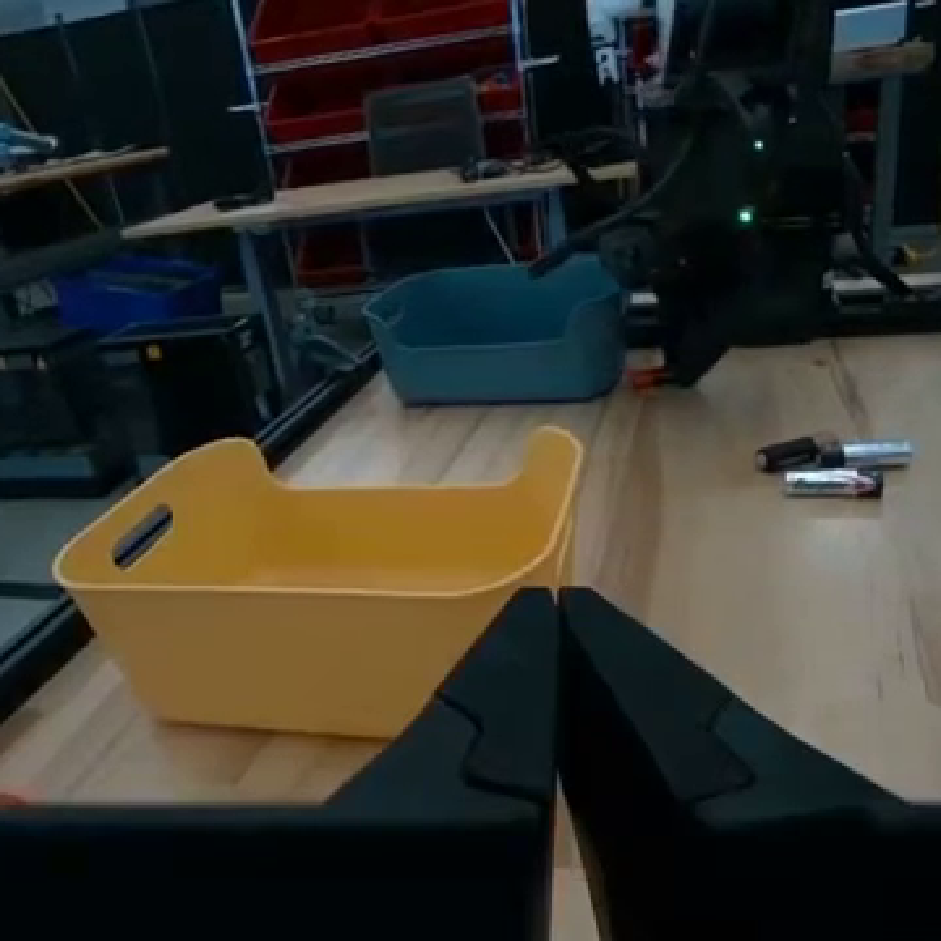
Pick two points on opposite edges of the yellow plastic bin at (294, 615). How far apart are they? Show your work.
True size ≈ 18.5 cm
Edges: (75, 595), (566, 579)
Apparent size = √((566 − 75)² + (595 − 579)²) = 491 px
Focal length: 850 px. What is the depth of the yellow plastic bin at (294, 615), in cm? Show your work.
Depth = focal length × true size ÷ apparent size = 850 × 18.5 ÷ 491 = 32.0 cm
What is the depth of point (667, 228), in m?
0.516
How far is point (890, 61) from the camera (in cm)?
229.7
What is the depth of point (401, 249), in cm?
350.1
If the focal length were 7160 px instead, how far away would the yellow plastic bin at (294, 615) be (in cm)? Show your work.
Depth = focal length × true size ÷ apparent size = 7160 × 18.5 ÷ 491 = 269.8 cm
